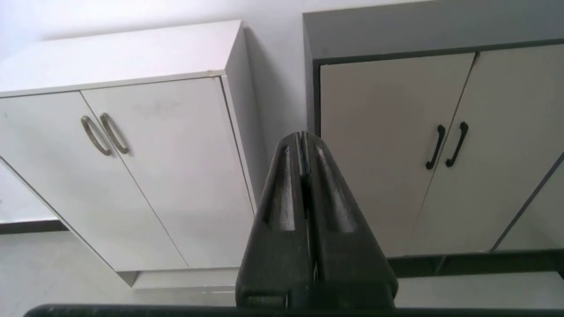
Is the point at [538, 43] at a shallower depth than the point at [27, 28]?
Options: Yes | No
Yes
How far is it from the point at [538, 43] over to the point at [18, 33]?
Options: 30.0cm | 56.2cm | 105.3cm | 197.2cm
105.3cm
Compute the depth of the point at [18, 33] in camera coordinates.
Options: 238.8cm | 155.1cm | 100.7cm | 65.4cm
65.4cm
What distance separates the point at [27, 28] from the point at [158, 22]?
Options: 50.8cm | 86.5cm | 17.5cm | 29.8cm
29.8cm
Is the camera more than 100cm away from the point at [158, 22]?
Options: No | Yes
No
